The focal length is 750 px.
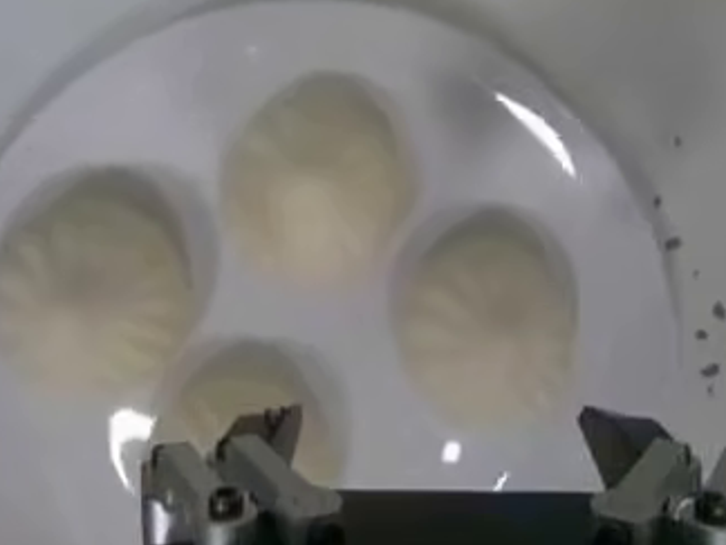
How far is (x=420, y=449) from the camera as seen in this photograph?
0.335 meters

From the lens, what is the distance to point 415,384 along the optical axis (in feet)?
1.098

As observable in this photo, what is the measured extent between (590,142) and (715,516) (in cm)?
20.5

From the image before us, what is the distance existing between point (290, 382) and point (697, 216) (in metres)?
0.208

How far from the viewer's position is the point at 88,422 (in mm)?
321

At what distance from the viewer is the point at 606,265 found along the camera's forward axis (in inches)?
12.96

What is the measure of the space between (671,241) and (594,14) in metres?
0.115

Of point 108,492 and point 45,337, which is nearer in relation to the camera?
point 45,337

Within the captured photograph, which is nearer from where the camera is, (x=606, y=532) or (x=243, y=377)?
(x=606, y=532)

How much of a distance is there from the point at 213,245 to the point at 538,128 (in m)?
0.151

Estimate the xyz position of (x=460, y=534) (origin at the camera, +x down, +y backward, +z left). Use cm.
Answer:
(5.3, -15.0, -2.0)

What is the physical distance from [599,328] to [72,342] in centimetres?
22.0

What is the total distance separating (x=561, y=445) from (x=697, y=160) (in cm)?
15.1

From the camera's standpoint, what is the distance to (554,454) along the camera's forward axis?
335 mm

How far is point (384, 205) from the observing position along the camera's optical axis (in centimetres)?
33.2

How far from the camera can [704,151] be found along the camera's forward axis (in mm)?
348

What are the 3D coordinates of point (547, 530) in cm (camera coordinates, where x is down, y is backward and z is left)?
(5.3, -15.1, -3.8)

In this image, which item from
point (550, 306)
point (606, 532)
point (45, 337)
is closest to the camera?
point (606, 532)

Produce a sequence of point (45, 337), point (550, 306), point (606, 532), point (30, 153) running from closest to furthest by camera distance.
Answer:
point (606, 532) → point (45, 337) → point (30, 153) → point (550, 306)

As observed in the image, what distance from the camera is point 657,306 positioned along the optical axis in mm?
327

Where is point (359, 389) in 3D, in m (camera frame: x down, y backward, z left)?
(0.052, -0.334, 0.001)

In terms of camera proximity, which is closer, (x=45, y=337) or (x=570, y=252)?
(x=45, y=337)

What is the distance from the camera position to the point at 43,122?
0.306 m
